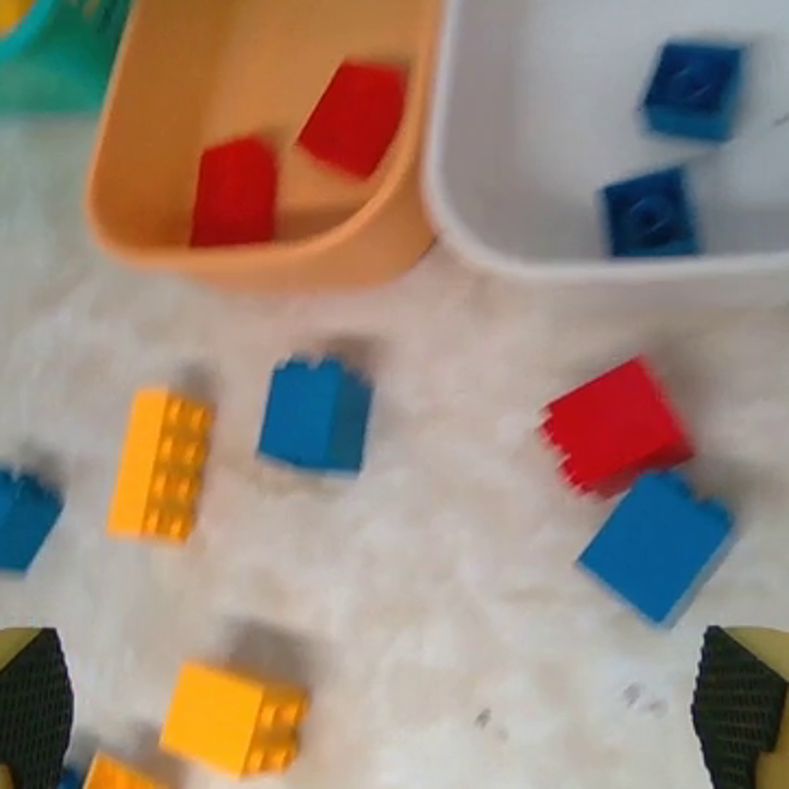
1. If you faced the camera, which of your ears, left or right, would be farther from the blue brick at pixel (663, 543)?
Right.
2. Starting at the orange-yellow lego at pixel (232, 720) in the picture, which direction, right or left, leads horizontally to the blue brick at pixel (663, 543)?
Right.
